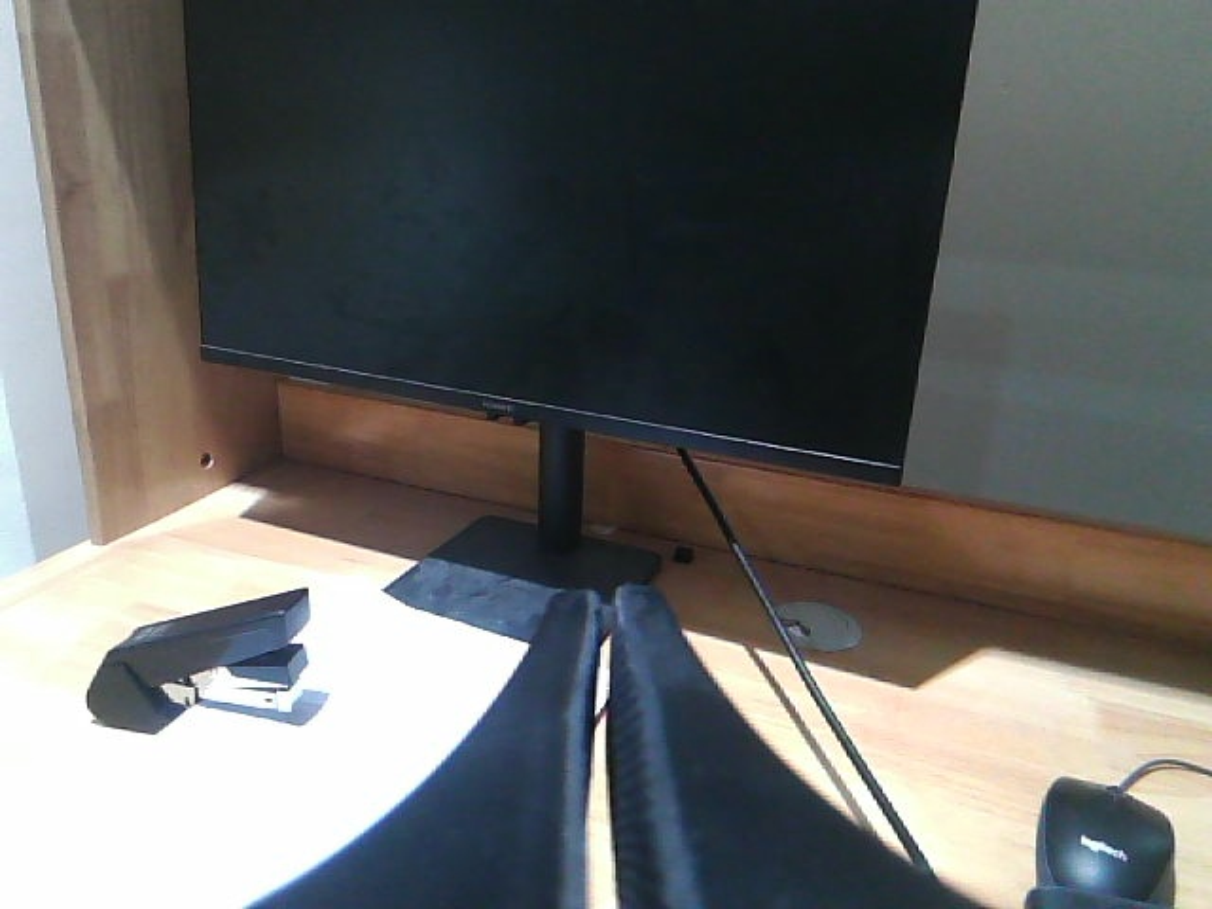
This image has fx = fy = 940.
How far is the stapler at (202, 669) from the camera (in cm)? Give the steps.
Real size ≈ 13.2 cm
Opposite edges: (87, 695), (302, 647)
Apparent size = √((302 − 87)² + (695 − 647)²) = 220 px
Depth = focal length × real size ÷ apparent size = 940 × 13.2 ÷ 220 = 56.4 cm
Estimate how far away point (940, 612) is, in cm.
70.1
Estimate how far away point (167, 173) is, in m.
0.762
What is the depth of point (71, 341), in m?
0.709
